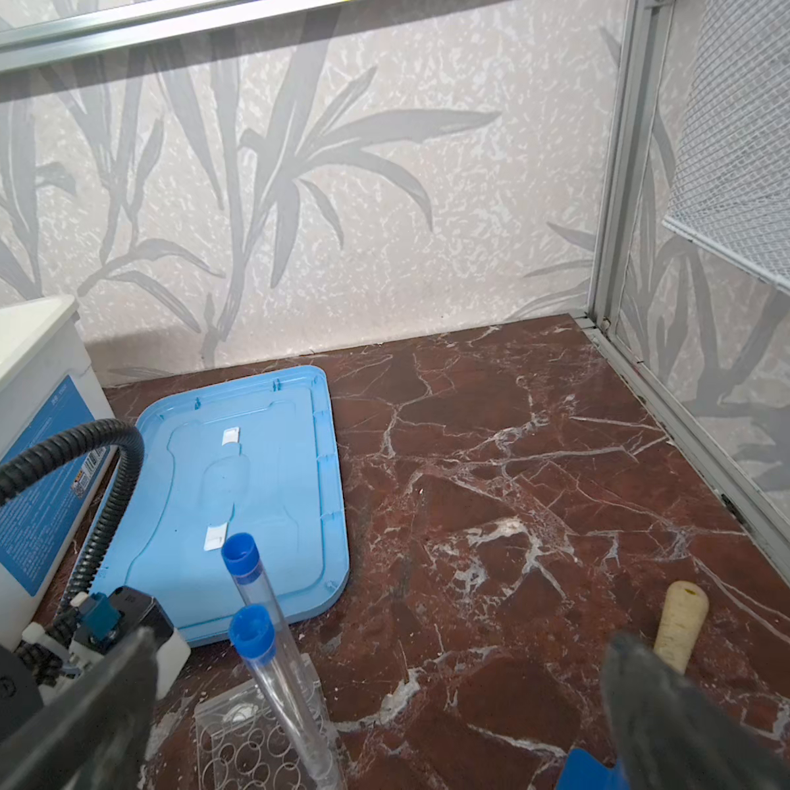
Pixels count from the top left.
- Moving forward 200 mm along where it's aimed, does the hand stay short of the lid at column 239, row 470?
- yes
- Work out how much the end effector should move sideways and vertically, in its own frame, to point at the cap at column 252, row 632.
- left: 47 mm, down: 70 mm
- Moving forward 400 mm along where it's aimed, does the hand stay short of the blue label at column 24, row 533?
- no
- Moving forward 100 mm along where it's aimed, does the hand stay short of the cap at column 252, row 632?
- no
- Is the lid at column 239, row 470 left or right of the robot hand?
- left
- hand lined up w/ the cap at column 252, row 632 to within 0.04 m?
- no
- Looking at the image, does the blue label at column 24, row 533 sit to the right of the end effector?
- no
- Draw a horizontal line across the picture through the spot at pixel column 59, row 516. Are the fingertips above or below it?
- below
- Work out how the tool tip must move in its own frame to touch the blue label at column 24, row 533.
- left: 297 mm, down: 182 mm, forward: 234 mm
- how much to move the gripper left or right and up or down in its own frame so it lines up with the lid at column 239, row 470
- left: 142 mm, down: 196 mm
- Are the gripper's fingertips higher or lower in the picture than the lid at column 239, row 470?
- lower
